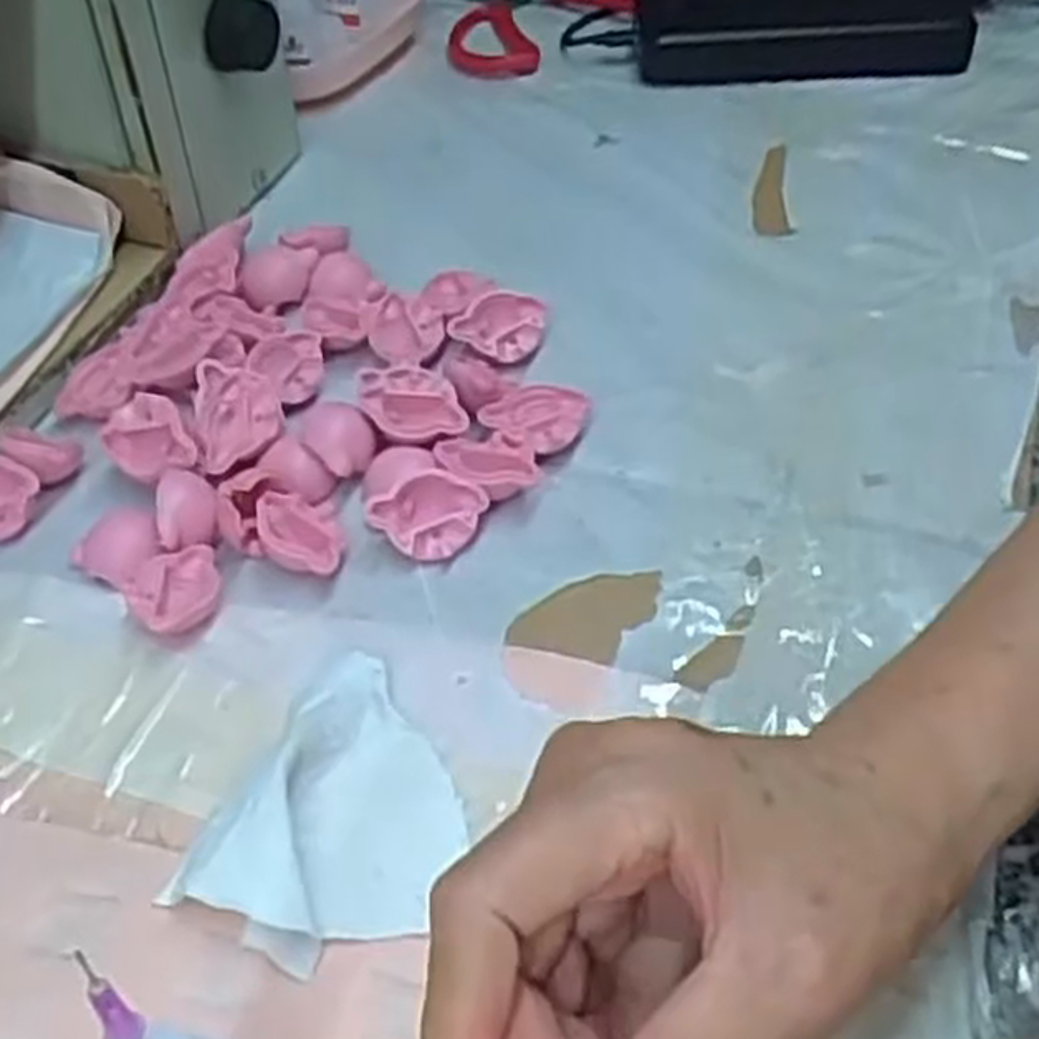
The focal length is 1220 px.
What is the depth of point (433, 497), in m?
0.389
